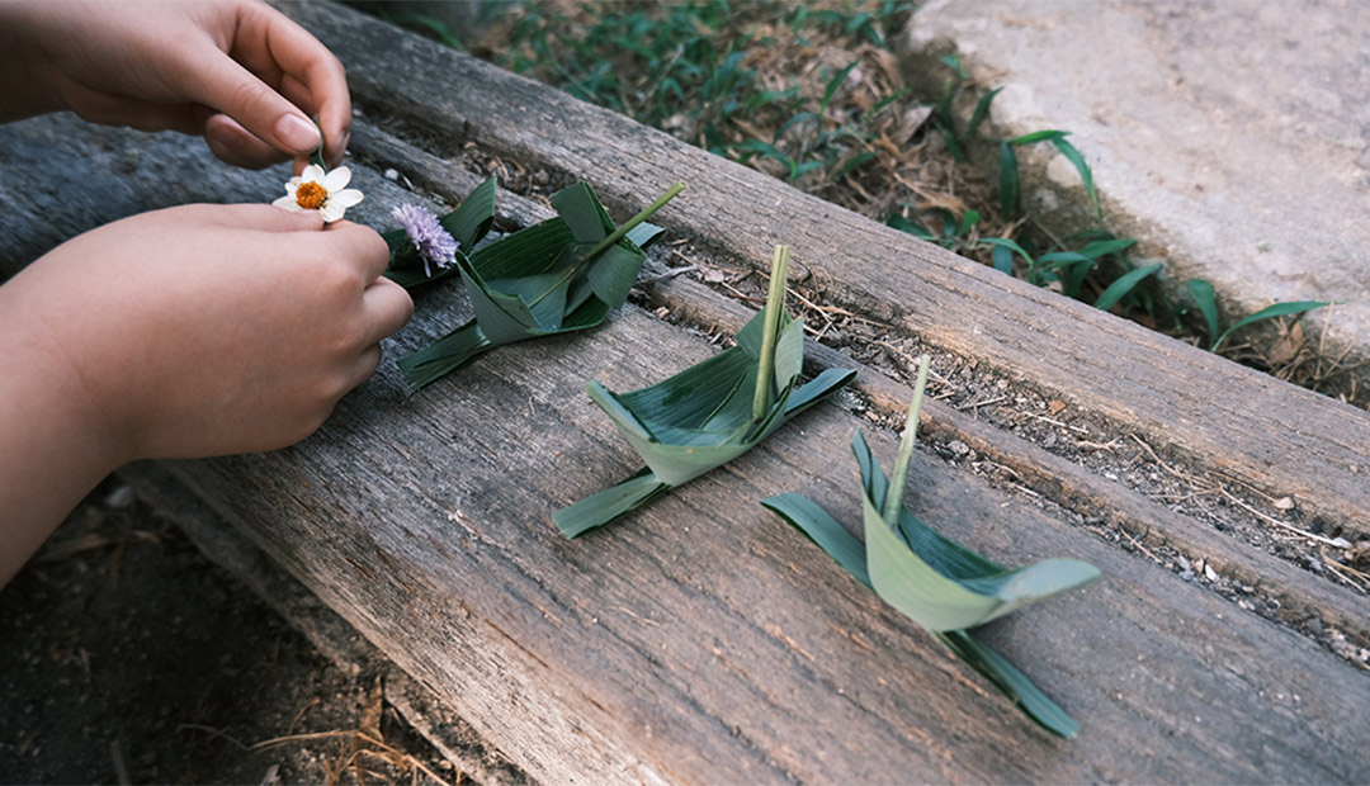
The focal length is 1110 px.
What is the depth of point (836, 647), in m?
0.368
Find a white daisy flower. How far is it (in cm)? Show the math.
Location: (320, 192)
Edges: (272, 203), (360, 192)
Span in pixels = √((360 − 272)² + (203 − 192)²) = 89 px
Real span ≈ 3.9 cm
Depth = focal length × real span / span in pixels = 1110 × 3.9 / 89 = 48.6 cm
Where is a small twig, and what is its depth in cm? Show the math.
Location: (1280, 524)
Edges: (1218, 491), (1338, 548)
Span in pixels = √((1338 − 1218)² + (548 − 491)²) = 133 px
Real span ≈ 4.8 cm
Depth = focal length × real span / span in pixels = 1110 × 4.8 / 133 = 40.1 cm
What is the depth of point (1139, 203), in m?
0.606
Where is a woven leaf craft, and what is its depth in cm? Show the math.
Location: (938, 573)
Edges: (787, 493), (1077, 727)
Span in pixels = √((1077 − 787)² + (727 − 493)²) = 373 px
Real span ≈ 11.7 cm
Depth = focal length × real span / span in pixels = 1110 × 11.7 / 373 = 34.8 cm
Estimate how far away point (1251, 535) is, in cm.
40.3
